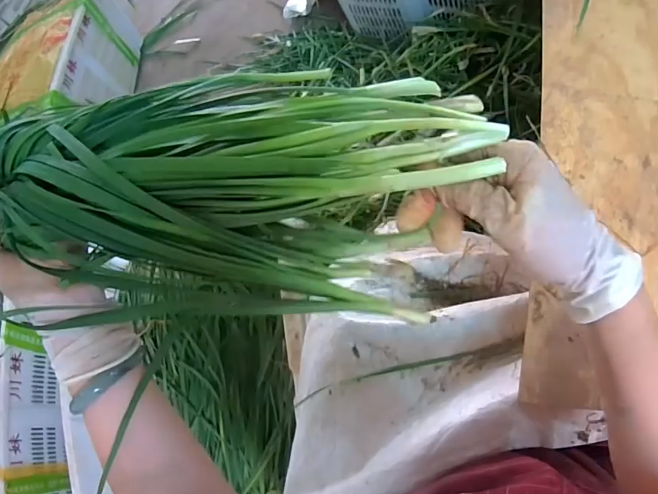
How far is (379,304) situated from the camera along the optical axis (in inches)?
10.72

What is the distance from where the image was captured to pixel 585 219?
0.210 metres

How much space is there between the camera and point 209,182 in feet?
0.765

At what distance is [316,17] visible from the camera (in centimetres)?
115.7

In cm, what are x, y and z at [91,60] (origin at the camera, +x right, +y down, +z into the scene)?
(-66.5, -51.3, 110.1)

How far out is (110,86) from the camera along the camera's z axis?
1.202 metres

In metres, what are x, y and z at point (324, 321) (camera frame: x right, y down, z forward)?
(-0.005, 0.073, 0.465)

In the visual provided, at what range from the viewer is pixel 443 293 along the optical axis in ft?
1.576

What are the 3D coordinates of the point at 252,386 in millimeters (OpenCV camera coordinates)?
(-120, 205, 686)

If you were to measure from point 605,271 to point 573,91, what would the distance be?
278mm

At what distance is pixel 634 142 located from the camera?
0.371m

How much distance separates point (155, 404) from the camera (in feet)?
0.932

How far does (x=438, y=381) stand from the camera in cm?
42.1
